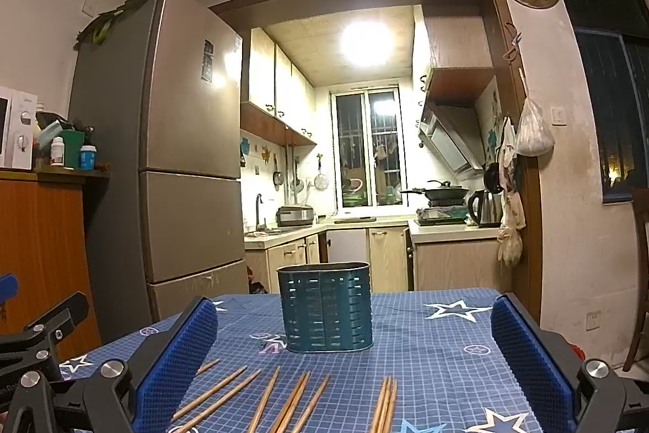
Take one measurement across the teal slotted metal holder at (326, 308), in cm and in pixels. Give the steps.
Real span ≈ 14.8 cm
Opposite edges: (281, 310), (371, 305)
Span in pixels = sqrt((371 - 281)^2 + (310 - 305)^2) = 90 px
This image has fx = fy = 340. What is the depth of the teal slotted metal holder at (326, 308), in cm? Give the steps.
Depth = focal length * real span / span in pixels = 340 * 14.8 / 90 = 55.9 cm
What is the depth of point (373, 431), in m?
0.288
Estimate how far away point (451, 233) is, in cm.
167.7
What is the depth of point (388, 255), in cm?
311.9
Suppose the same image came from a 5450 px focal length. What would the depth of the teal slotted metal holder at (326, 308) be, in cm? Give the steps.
Depth = focal length * real span / span in pixels = 5450 * 14.8 / 90 = 896.2 cm
